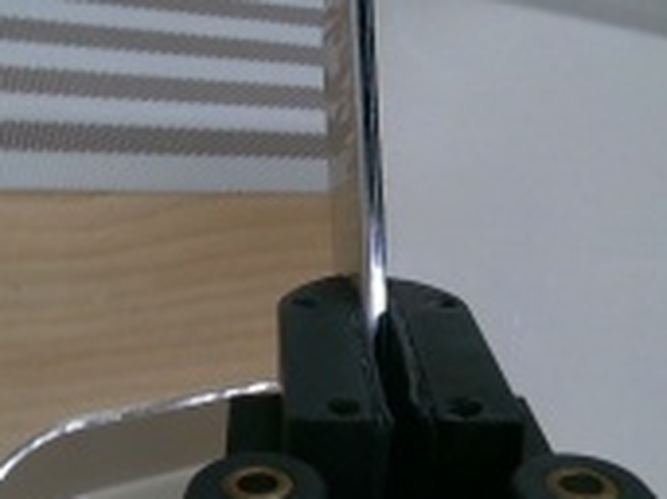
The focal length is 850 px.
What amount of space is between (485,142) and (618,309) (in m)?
0.04

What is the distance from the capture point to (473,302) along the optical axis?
150mm

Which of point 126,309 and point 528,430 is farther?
point 126,309

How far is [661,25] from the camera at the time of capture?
0.623 ft

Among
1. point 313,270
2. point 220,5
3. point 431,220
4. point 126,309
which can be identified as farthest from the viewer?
point 220,5

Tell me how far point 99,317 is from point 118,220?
0.108 feet

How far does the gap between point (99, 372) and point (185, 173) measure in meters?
0.07

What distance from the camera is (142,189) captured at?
23.6 centimetres

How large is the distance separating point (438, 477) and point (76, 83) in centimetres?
20.7

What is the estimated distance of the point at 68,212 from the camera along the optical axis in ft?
0.72

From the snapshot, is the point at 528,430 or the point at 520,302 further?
the point at 520,302

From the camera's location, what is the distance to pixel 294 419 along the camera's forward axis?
7.7 centimetres

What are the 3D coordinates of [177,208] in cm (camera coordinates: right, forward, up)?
(-4.4, 23.6, 1.1)

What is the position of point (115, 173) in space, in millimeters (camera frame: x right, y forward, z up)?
(-61, 234, 21)

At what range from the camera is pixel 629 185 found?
17.6 centimetres

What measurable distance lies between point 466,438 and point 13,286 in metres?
0.15

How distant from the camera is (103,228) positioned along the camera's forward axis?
0.22 meters

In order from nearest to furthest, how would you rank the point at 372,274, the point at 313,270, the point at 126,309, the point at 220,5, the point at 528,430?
the point at 528,430 → the point at 372,274 → the point at 126,309 → the point at 313,270 → the point at 220,5

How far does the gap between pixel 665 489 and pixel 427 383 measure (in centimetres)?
9.7

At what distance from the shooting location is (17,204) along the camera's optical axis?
0.701 feet

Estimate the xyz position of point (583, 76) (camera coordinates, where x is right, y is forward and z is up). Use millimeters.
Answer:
(51, 178, 35)

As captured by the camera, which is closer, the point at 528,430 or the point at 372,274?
the point at 528,430

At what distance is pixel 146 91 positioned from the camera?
261 millimetres
